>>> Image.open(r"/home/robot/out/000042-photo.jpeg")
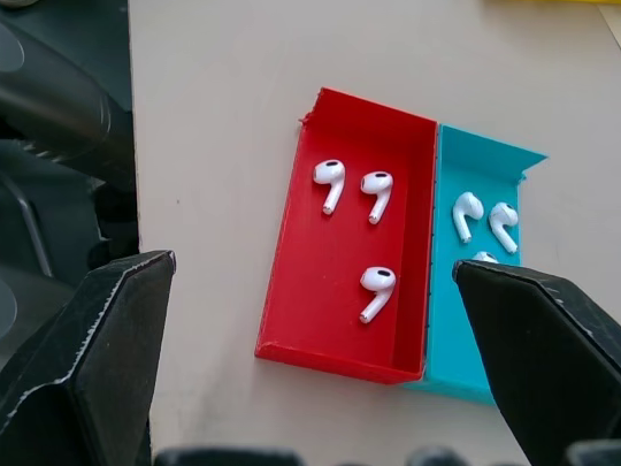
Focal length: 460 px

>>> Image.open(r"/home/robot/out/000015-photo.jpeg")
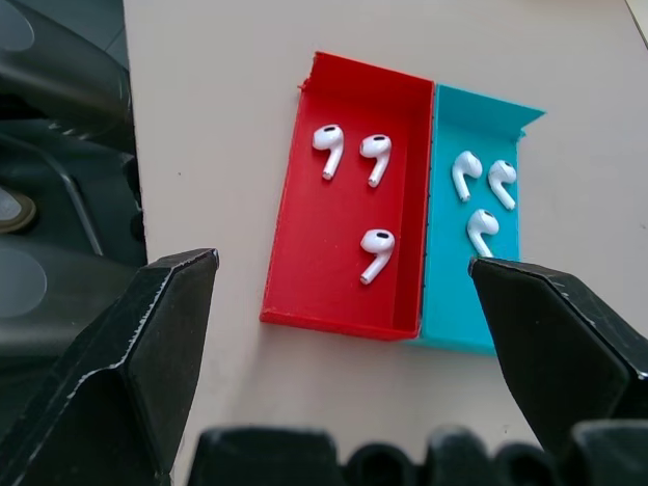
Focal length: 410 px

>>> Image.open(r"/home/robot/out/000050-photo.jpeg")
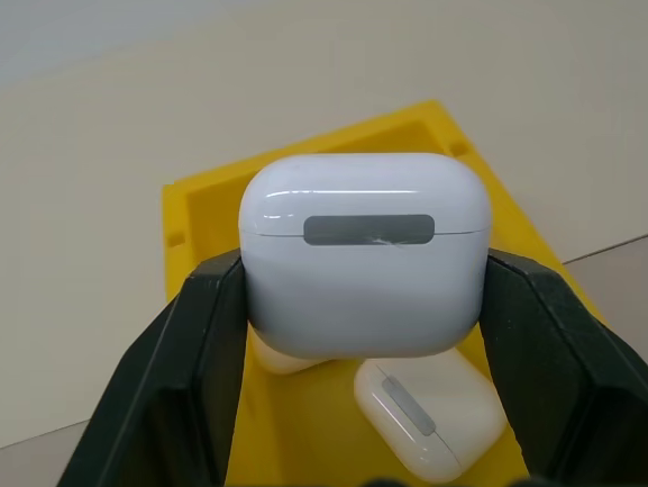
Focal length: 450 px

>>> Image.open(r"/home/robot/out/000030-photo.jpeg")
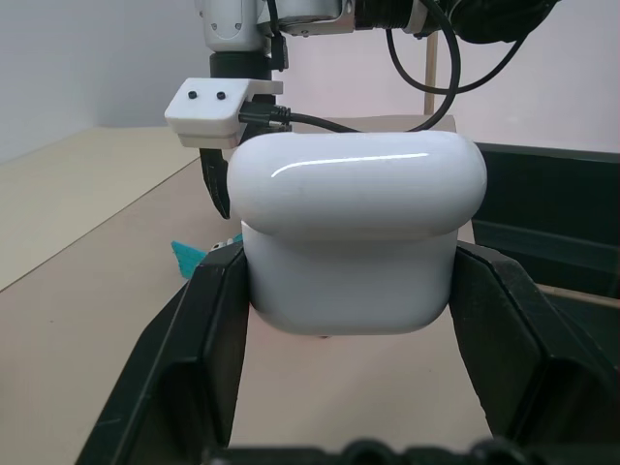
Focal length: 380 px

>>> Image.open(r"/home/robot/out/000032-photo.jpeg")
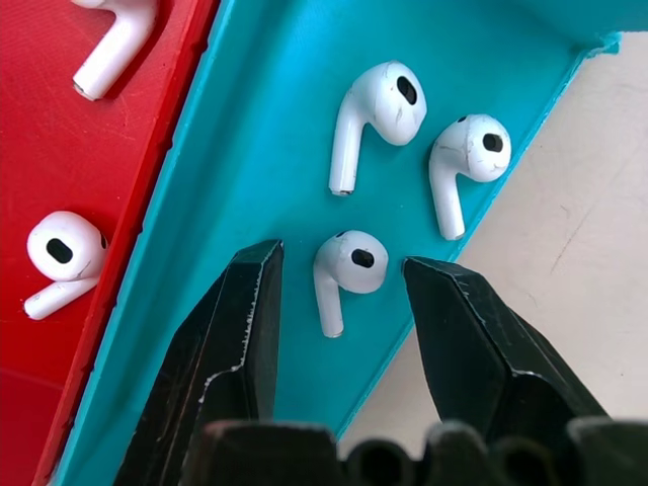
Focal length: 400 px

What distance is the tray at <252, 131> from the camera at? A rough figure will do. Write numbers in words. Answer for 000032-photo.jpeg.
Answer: ten centimetres
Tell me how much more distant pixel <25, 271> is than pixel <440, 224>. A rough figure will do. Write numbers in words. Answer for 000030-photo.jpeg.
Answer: twenty-eight centimetres
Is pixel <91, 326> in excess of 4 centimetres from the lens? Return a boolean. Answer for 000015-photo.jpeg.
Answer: true
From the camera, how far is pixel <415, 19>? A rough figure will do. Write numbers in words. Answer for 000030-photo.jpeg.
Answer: twenty-nine centimetres
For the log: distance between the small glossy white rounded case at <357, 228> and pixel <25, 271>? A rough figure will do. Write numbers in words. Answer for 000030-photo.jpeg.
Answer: thirty-nine centimetres
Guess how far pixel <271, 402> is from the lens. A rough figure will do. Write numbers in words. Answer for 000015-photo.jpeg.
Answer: twenty centimetres
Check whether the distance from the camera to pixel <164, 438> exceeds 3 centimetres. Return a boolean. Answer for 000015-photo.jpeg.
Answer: true
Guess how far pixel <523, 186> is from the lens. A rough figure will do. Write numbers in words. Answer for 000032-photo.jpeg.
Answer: eleven centimetres
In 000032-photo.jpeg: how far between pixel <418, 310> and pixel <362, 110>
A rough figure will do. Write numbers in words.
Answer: five centimetres
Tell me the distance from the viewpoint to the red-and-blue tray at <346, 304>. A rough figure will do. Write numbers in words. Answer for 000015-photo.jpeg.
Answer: twenty-two centimetres
